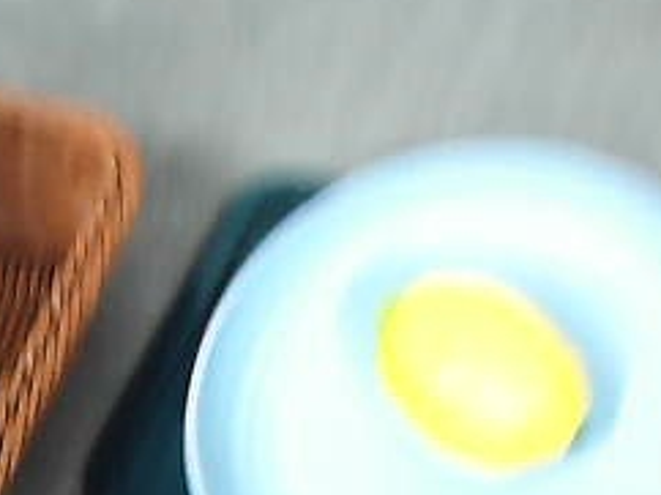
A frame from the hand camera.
Q: How wide do my fingers need to spread to hold the lemon at 476,365 in cm? Round it. Reply in plain English.
A: Looks like 7 centimeters.
Q: What's the camera depth reading for the lemon at 476,365 in cm? Round it. Reply in plain English.
A: The lemon at 476,365 sits about 38 centimeters away.
